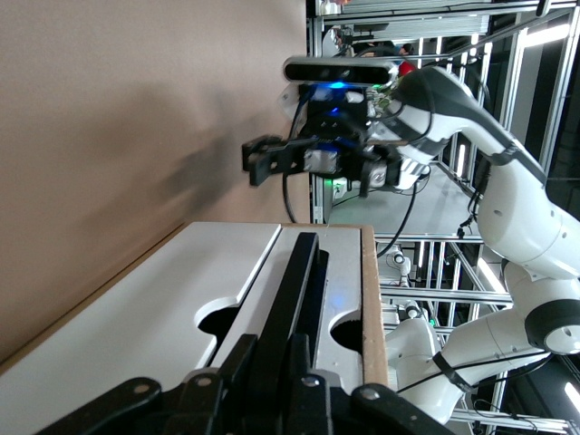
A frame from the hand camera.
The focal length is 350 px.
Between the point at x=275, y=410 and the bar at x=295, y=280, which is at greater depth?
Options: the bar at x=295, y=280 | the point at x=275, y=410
the bar at x=295, y=280
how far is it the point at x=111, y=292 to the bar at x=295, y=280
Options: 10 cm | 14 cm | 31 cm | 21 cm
14 cm
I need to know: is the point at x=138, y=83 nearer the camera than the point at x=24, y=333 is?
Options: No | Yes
No
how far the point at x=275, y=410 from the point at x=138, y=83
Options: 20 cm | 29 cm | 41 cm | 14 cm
29 cm
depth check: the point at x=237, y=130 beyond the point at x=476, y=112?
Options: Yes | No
Yes
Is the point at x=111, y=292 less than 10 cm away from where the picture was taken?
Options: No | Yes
No
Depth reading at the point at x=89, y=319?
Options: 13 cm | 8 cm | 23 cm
23 cm
